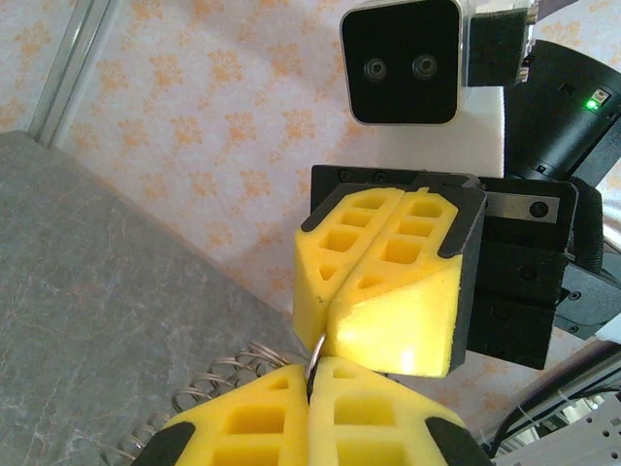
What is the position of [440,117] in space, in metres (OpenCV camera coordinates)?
(0.050, -0.043, 0.141)

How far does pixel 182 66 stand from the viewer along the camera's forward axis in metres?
0.605

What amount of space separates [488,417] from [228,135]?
76.2cm

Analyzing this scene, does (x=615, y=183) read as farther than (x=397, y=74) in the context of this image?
Yes

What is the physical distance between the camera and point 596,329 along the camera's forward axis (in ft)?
0.780

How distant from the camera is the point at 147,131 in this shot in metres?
0.654

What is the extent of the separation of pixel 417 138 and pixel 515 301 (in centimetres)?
7.2

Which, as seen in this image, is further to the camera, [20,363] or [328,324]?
[20,363]

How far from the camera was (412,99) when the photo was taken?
141mm

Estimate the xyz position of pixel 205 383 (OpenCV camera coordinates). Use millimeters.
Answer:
(-130, 194, 491)

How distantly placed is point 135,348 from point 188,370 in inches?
2.87

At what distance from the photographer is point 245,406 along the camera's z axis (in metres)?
0.071

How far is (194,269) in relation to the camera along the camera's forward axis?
2.107ft

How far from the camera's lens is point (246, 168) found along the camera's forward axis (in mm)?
653

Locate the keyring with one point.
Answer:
(317, 349)

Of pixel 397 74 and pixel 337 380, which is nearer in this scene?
pixel 337 380

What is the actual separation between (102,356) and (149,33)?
482mm

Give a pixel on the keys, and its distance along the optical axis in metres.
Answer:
[209,377], 0.485 metres

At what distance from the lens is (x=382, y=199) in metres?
0.127
